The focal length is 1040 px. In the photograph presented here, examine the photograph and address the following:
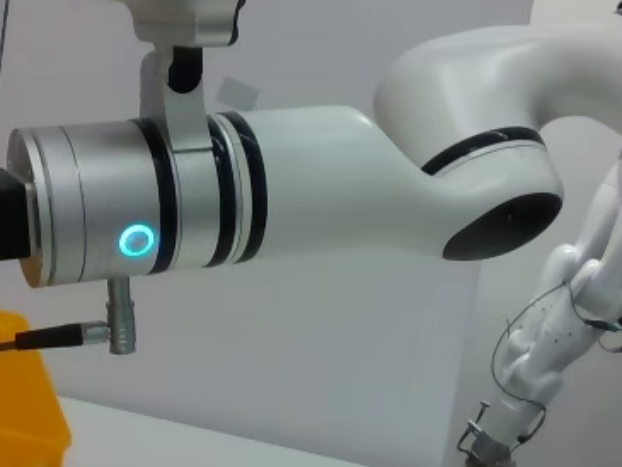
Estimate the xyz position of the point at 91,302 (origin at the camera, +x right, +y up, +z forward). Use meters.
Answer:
(-0.179, -0.056, 0.832)

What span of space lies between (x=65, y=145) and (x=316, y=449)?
466 millimetres

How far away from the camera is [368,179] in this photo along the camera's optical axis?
45.6cm

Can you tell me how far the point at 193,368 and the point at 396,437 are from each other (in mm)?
168

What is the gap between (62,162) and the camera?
403mm

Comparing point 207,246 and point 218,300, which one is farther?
point 218,300

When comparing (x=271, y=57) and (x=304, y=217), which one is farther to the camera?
(x=271, y=57)

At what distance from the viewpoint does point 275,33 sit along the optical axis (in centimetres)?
79.9

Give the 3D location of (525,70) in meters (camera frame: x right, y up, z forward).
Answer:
(0.105, 0.080, 0.532)

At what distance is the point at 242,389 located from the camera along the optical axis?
2.690 feet

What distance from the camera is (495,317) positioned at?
2479 mm

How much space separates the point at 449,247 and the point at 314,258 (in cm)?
31.4

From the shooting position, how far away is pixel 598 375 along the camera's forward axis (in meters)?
2.456

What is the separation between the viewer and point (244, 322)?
0.816 metres

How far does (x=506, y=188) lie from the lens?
48.8cm

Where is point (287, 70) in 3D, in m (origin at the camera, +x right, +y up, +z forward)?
(-0.019, 0.124, 0.800)

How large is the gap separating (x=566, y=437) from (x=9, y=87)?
76.14 inches

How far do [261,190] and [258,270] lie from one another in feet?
1.251

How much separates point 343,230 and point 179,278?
0.379m

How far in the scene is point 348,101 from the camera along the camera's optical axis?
0.797m
